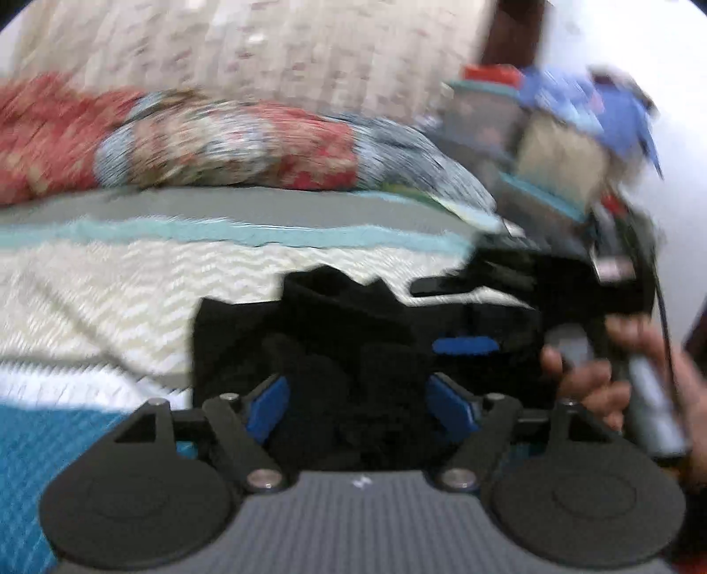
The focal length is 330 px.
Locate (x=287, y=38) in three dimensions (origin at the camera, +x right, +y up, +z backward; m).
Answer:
(-0.297, 1.047, -0.976)

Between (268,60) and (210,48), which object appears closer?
(210,48)

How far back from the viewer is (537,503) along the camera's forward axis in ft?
0.151

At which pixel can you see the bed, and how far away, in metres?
(110, 283), 0.289 metres

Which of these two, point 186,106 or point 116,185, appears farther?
point 186,106

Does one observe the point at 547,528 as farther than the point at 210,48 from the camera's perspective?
No

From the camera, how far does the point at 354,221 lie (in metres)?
0.638

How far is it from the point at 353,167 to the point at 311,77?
2.340ft

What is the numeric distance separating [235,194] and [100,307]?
0.445 meters

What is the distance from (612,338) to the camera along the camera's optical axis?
0.507 ft

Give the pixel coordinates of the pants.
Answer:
(353, 345)

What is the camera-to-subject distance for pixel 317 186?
2.499ft

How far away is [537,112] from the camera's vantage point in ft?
2.806

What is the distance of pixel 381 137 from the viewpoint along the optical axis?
87.5 centimetres

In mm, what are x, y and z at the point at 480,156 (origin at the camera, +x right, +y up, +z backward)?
(457, 556, -1123)

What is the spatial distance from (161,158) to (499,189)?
3.385 feet

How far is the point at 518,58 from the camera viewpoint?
1.351 m

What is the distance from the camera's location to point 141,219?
0.449 meters

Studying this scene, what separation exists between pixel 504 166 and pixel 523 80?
359mm
